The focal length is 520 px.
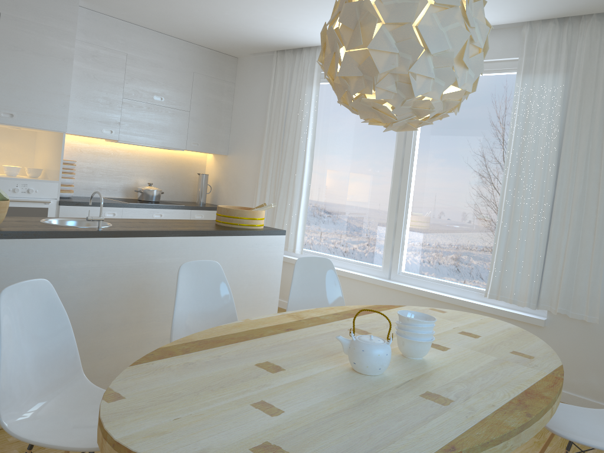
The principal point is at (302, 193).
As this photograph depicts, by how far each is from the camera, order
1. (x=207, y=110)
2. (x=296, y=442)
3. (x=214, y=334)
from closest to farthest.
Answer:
1. (x=296, y=442)
2. (x=214, y=334)
3. (x=207, y=110)

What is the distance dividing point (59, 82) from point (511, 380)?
163 inches

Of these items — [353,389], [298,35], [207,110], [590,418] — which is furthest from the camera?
[207,110]

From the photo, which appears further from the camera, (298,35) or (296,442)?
(298,35)

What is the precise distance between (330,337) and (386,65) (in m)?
1.10

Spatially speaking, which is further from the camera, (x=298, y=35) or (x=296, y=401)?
(x=298, y=35)

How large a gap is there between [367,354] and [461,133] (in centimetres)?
305

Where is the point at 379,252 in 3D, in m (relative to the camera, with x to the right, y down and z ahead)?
(0.72, 0.55, 4.83)

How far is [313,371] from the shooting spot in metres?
1.74

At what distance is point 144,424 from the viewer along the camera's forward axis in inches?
49.8

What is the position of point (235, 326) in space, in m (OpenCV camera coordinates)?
(-0.27, 0.55, 2.15)

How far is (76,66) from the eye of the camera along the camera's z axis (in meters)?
4.74

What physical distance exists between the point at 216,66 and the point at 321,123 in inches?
58.3

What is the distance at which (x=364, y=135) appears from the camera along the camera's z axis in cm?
501

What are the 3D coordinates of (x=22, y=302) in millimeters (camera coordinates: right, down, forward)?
(-970, 380, 1814)

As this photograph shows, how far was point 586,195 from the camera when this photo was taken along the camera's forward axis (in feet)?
11.8

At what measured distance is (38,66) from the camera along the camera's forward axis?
4.31 meters

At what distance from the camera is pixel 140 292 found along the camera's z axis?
10.4 feet

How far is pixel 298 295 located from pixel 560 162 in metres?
2.11

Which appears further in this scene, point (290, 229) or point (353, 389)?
point (290, 229)

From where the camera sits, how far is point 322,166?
533 cm

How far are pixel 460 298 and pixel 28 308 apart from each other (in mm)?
3288

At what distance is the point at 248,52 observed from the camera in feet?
19.1
